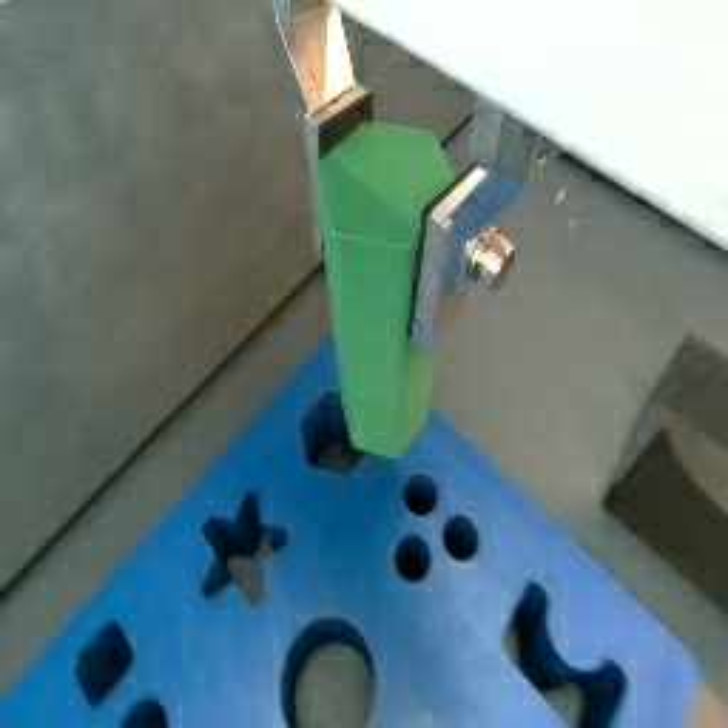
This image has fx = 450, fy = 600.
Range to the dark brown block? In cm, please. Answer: 23.7 cm
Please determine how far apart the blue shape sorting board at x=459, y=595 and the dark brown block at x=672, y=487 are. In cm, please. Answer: 12.7 cm
